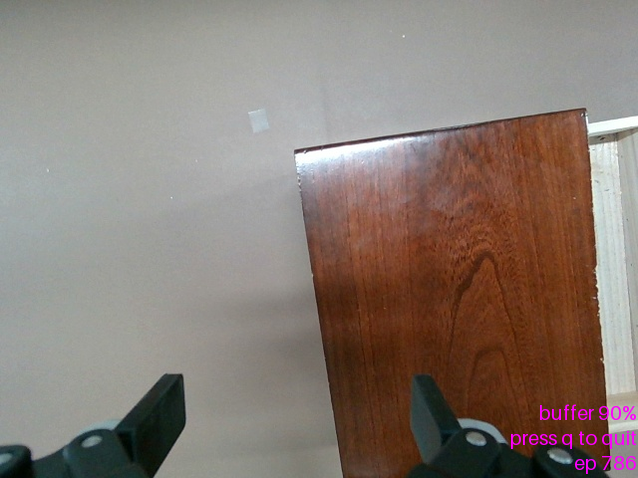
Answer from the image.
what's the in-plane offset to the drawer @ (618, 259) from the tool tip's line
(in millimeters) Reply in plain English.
Needs 343 mm to the right and 21 mm up to point at the drawer @ (618, 259).
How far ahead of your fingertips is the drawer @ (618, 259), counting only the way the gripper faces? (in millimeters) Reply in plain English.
269 mm.
